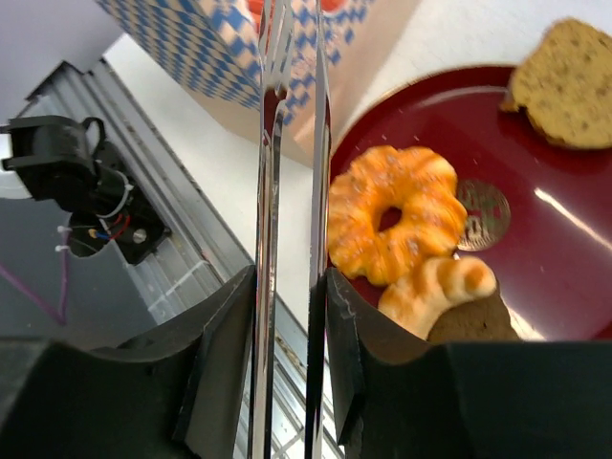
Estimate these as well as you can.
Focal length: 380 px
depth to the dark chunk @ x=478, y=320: 29.1 centimeters
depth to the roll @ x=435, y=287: 29.2 centimeters
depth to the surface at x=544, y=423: 2.9 centimeters
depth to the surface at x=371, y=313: 9.6 centimeters
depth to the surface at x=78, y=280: 50.3 centimeters
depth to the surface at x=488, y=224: 35.2 centimeters
